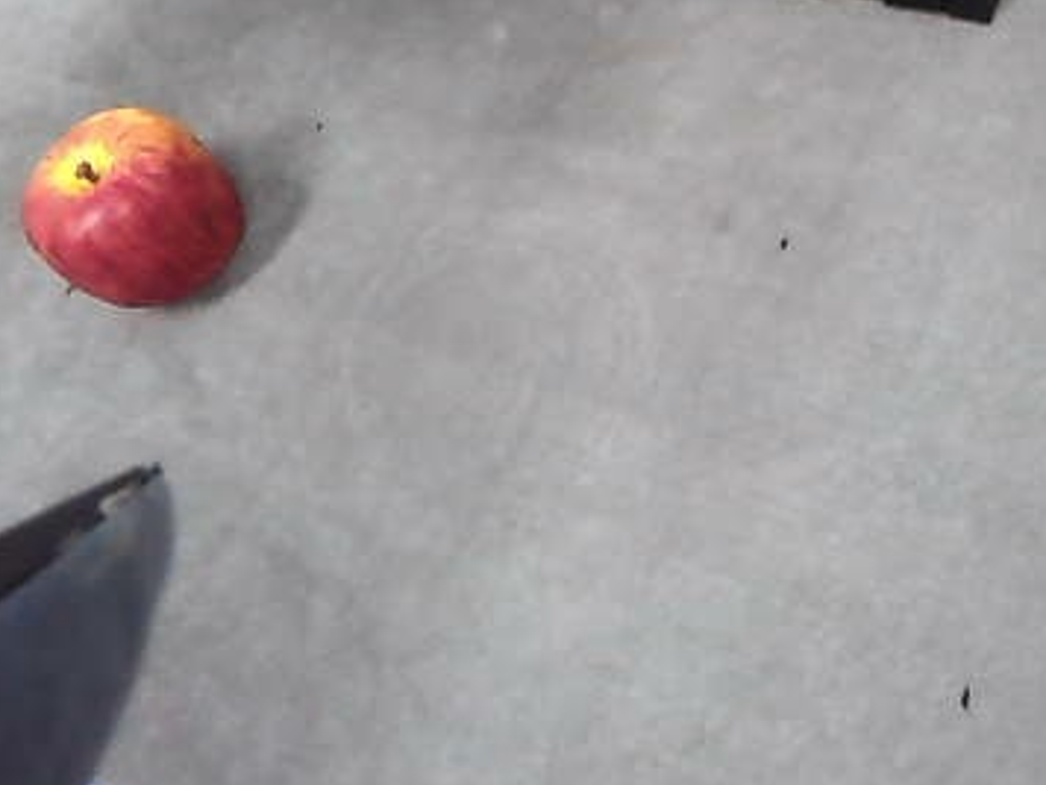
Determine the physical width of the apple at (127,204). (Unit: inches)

Roughly 3.0 in.

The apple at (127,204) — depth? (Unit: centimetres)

Roughly 48.3 cm.

